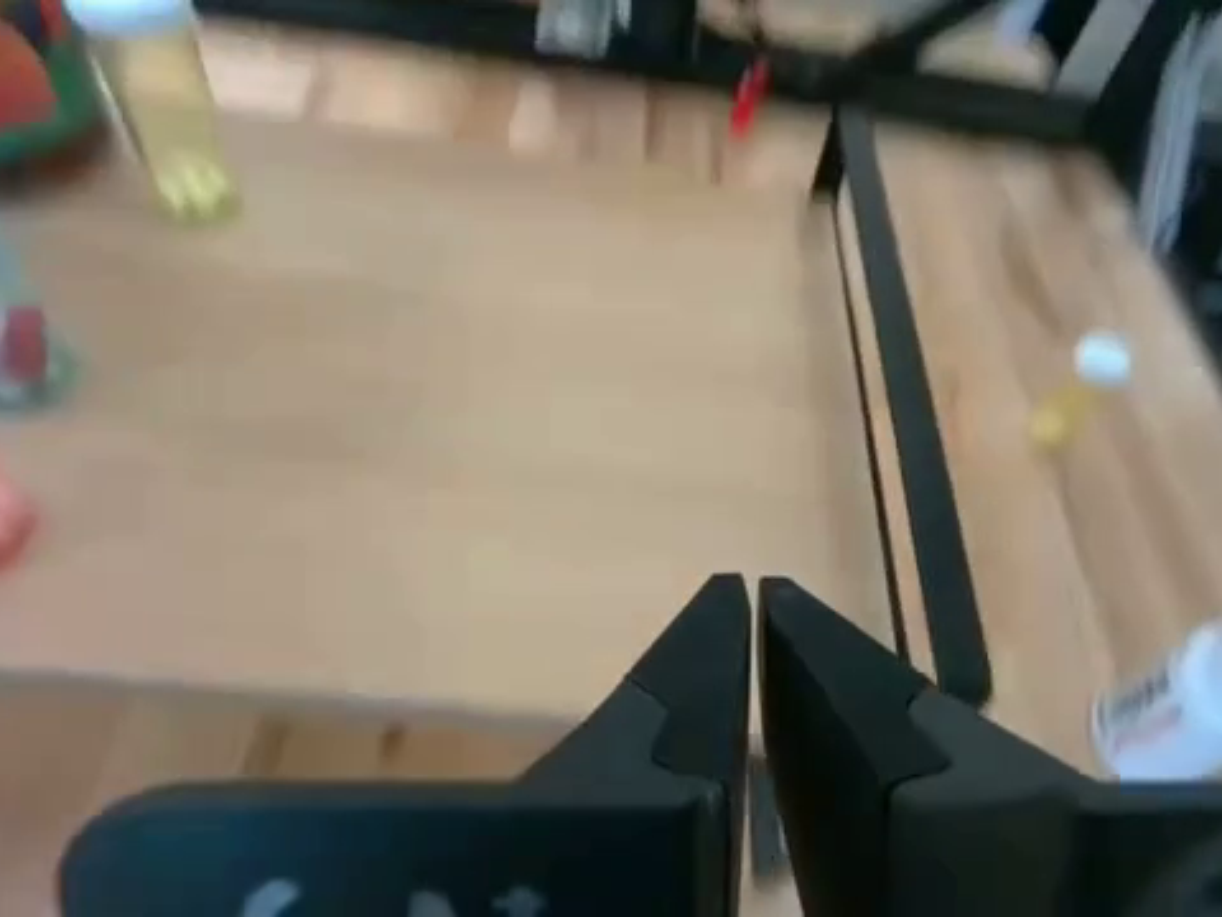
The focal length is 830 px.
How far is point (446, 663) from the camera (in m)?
0.170
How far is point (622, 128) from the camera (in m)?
0.557
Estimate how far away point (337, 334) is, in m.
0.218
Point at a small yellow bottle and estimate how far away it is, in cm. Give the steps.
Pixel: (148, 90)
Endpoints: (123, 119), (206, 79)
Size in pixels = √((206 - 123)² + (119 - 79)²) = 92 px
Real size ≈ 2.3 cm
Distance from the camera = focal length × real size / size in pixels = 830 × 2.3 / 92 = 20.7 cm
